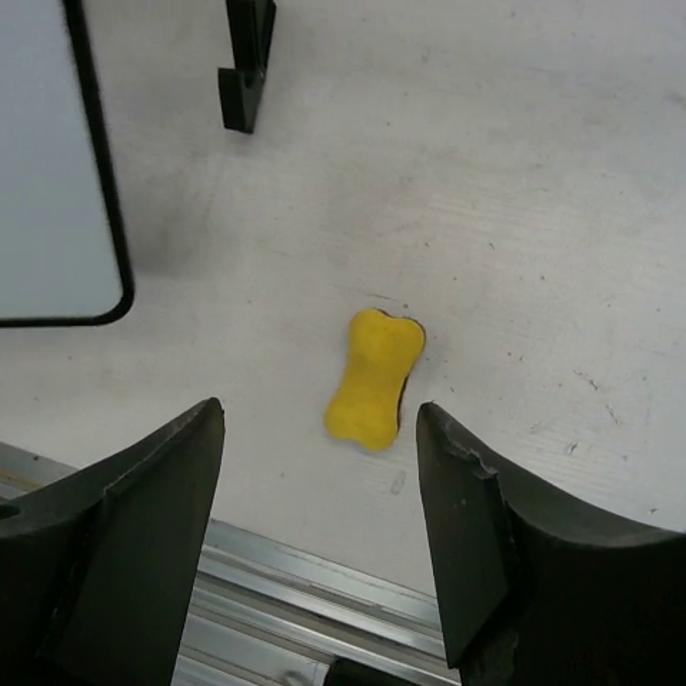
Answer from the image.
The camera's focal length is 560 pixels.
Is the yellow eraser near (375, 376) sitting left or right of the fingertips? Right for the yellow eraser near (375, 376).
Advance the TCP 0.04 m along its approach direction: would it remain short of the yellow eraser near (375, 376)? yes
